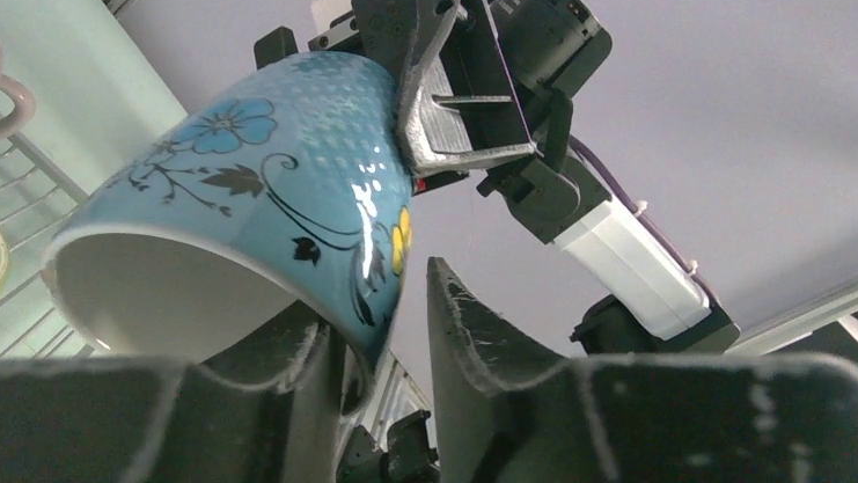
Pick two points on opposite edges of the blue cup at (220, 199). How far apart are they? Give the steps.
True size ~ 6.5 cm
Edge pixels: (117, 173), (408, 247)
Size in pixels = sqrt((408 - 117)**2 + (247 - 173)**2) = 300 px
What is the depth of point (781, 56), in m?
0.679
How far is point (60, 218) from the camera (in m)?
0.490
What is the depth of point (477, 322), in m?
0.091
